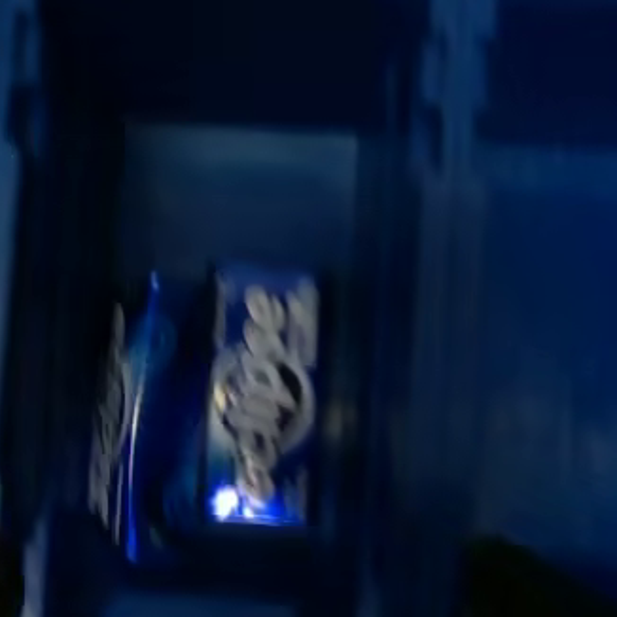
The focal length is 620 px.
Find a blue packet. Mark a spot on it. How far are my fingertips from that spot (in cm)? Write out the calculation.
Where the fingertips would meet: at (252, 537), depth ~ 9.9 cm
Blue packet: at (260, 453), depth ~ 18.1 cm
Forward = object depth - fingertip depth = 18.1 - 9.9 = 8.2 cm
Right of the fingertips ~ 0.3 cm
Down from the fingertips ~ 0.1 cm
Distance = sqrt(forward**2 + right**2 + down**2) = sqrt(8.2**2 + 0.3**2 + 0.1**2) = 8.2 cm
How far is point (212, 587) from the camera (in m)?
0.180
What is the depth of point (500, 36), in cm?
14.6
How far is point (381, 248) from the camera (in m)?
0.166
